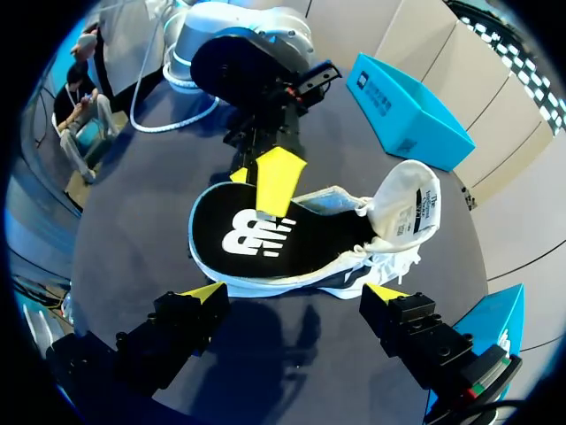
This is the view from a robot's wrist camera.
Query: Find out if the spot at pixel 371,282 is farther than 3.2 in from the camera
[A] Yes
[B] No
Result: A
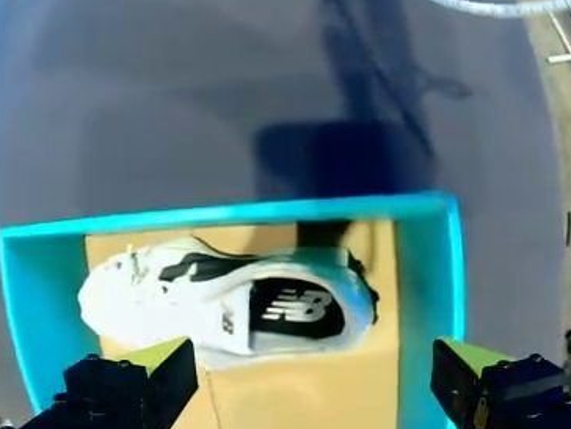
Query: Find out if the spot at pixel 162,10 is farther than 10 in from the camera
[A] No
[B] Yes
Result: B
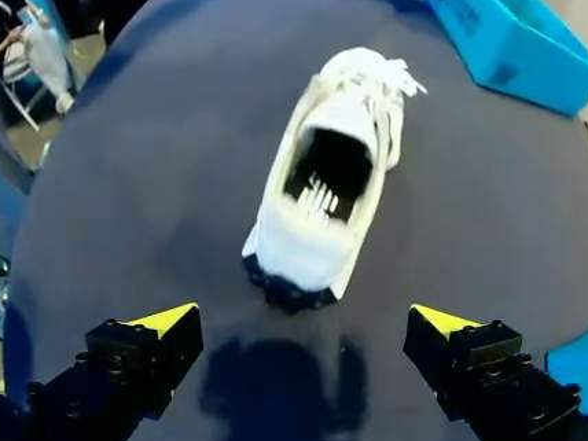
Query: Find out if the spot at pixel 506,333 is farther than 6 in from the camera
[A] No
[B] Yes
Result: A
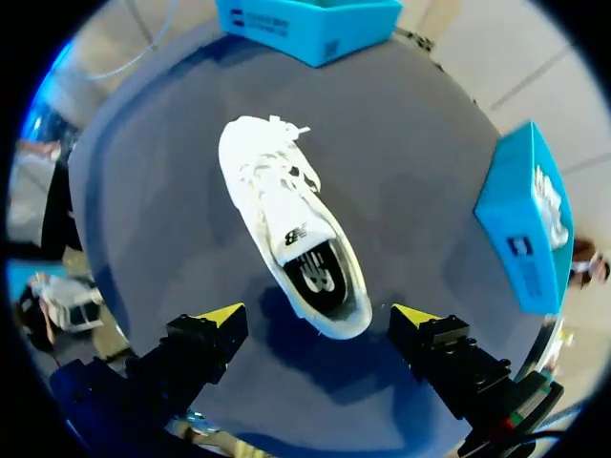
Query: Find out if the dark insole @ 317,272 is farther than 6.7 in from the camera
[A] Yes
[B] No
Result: A
